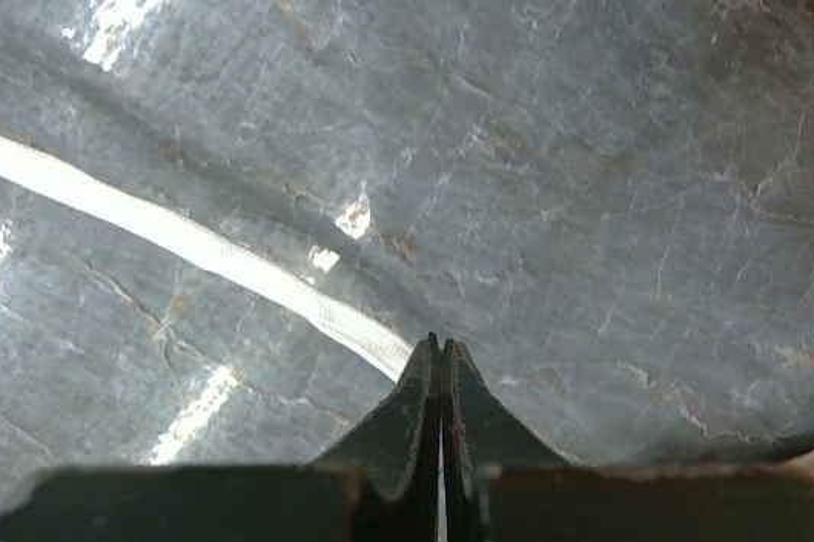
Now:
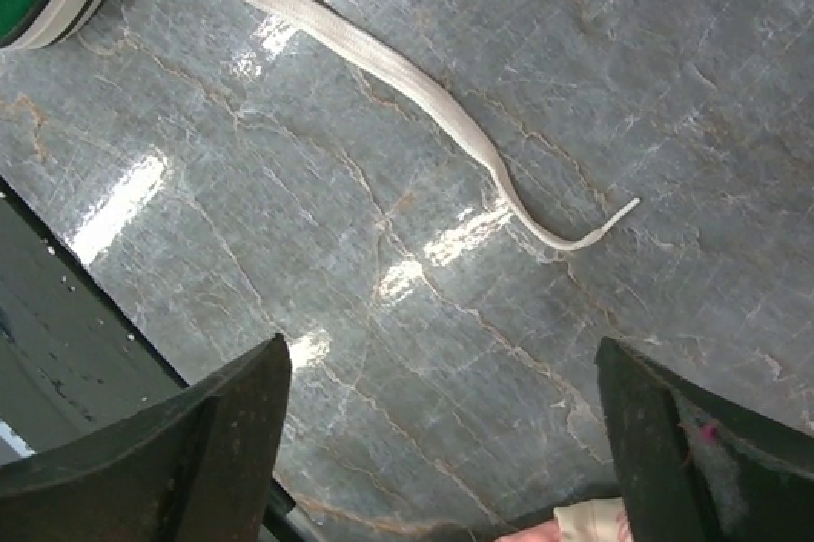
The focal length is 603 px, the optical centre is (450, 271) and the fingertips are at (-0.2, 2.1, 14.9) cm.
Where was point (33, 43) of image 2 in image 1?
out of view
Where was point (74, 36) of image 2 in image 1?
out of view
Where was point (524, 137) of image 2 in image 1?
[292, 199]
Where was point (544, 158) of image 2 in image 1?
[323, 218]
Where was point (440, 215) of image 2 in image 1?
[225, 308]
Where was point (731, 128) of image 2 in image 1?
[523, 138]
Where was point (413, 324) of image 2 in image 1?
[240, 430]
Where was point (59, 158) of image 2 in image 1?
out of view
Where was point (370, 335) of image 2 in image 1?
[195, 454]
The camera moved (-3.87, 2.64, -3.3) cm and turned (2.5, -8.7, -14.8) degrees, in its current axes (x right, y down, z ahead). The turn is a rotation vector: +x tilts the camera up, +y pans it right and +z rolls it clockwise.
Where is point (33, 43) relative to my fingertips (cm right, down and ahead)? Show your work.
Same point in image 1: out of view, so can't triangulate
Depth by eye ≈ 21.9 cm
Right of the camera ≈ -15.4 cm
Down from the camera ≈ -8.4 cm
From the fingertips = (right, down, depth) - fingertips = (-15.4, -8.4, 21.9) - (-0.2, 2.1, 14.9) = (-15.2, -10.5, 7.0) cm
Between the fingers? no
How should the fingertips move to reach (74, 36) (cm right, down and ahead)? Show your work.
Same point in image 1: out of view, so can't triangulate
Depth by eye ≈ 23.4 cm
Right of the camera ≈ -14.8 cm
Down from the camera ≈ -9.3 cm
From the fingertips = (right, down, depth) - fingertips = (-14.8, -9.3, 23.4) - (-0.2, 2.1, 14.9) = (-14.6, -11.4, 8.5) cm
Between the fingers? no
